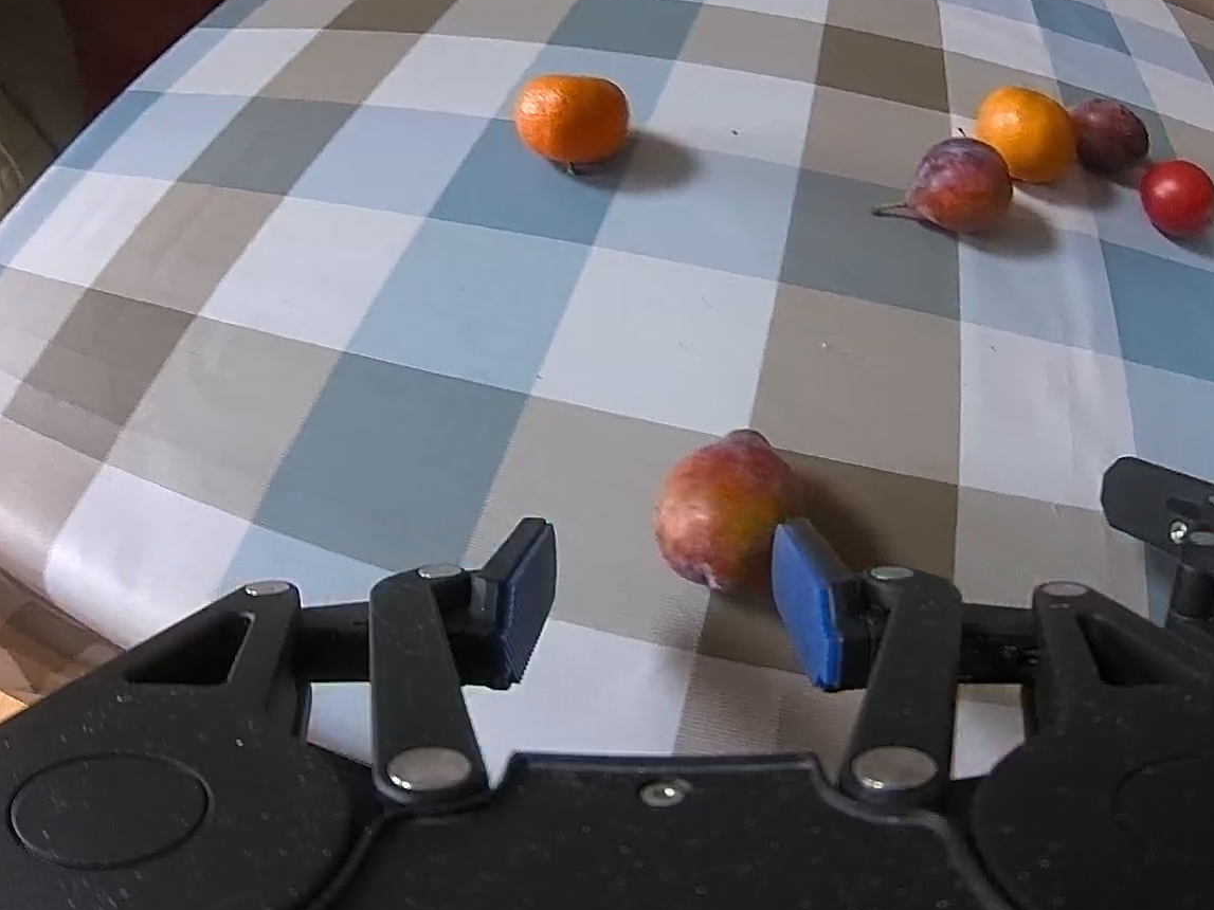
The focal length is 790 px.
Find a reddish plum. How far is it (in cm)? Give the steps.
Position in the image: (726, 510)
Edge pixels: (689, 579), (761, 436)
Size in pixels = sqrt((761 - 689)**2 + (579 - 436)**2) = 160 px
Actual size ~ 3.9 cm
Distance from the camera = focal length * actual size / size in pixels = 790 * 3.9 / 160 = 19.3 cm
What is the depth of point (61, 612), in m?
0.185
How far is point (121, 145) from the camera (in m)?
0.310
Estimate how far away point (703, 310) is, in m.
0.256
